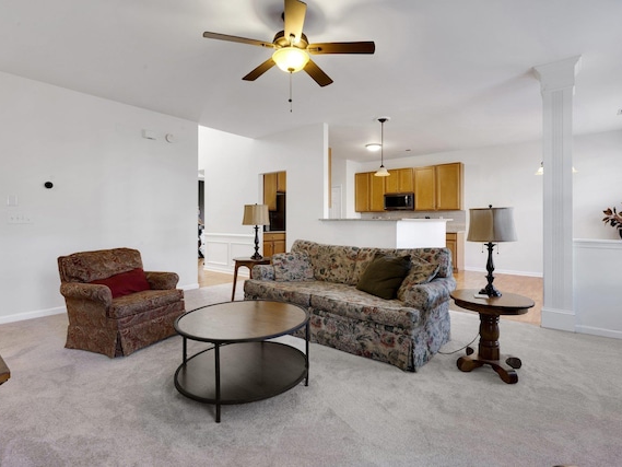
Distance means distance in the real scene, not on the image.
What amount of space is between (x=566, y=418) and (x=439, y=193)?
5.73 m

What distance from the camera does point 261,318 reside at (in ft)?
7.26

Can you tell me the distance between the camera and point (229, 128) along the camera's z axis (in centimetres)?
552

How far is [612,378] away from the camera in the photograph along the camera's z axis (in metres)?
2.23

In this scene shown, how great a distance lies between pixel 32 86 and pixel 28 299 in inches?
91.8

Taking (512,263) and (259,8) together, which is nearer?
(259,8)

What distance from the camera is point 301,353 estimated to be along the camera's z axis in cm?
238

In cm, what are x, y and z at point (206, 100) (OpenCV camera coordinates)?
(-133, -169, 425)

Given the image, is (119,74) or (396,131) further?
(396,131)

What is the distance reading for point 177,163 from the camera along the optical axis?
198 inches

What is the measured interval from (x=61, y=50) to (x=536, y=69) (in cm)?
452

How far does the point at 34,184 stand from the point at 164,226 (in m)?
1.54

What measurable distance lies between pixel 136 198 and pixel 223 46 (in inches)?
101

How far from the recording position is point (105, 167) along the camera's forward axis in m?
4.27

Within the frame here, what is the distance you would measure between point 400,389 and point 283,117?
159 inches

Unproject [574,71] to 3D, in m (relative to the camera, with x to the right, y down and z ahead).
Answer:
(2.51, -1.54, 3.12)

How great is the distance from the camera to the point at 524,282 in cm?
560

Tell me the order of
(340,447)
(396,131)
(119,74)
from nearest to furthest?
1. (340,447)
2. (119,74)
3. (396,131)

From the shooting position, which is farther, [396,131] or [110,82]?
[396,131]

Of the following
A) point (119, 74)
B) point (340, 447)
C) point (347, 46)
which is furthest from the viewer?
point (119, 74)

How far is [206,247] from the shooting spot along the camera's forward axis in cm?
719

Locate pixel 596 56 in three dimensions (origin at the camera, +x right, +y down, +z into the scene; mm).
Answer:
(2678, -1661, 3067)

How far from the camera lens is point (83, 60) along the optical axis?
3.27 m
